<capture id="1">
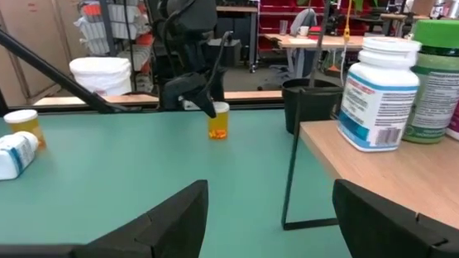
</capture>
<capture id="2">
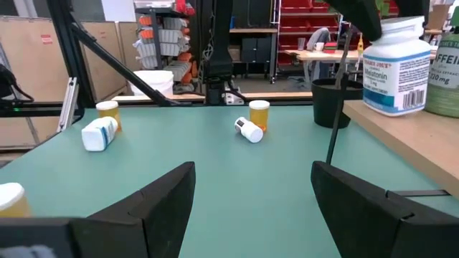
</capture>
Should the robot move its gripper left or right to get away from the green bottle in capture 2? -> left
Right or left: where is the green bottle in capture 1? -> right
